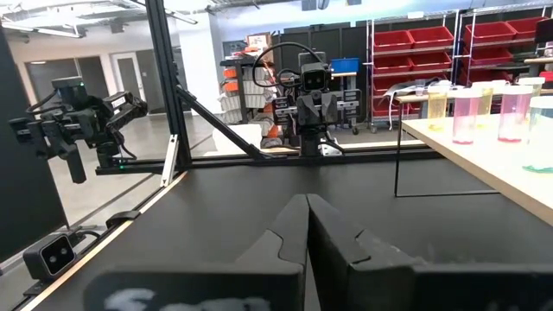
please estimate depth for pixel (99, 244)
Answer:
approx. 456 mm
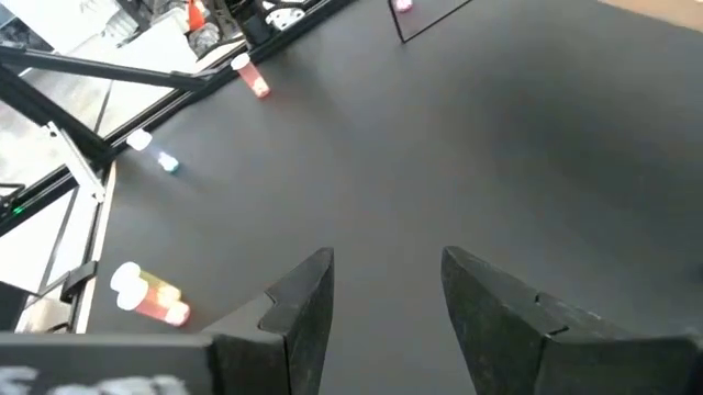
please estimate depth for pixel (579, 80)
Answer:
approx. 311 mm
